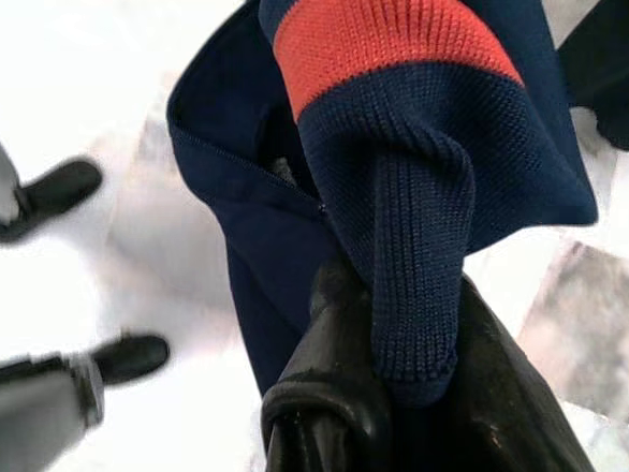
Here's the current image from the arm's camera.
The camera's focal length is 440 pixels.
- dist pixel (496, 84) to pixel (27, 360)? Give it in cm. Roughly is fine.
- Just about 41cm.
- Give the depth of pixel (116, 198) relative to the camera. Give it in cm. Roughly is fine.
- About 70cm.
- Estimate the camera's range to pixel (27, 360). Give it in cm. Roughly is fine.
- Around 36cm.
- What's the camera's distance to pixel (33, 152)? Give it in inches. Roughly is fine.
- Roughly 27in.
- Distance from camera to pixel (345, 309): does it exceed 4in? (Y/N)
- N
